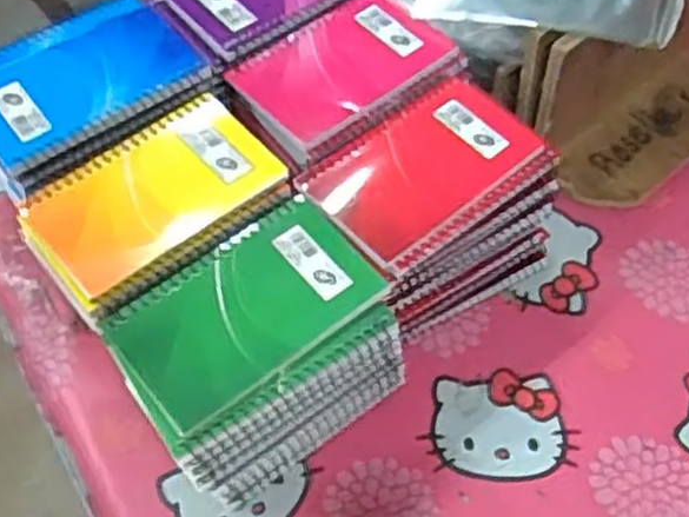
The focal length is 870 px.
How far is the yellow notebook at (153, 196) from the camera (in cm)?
50.1
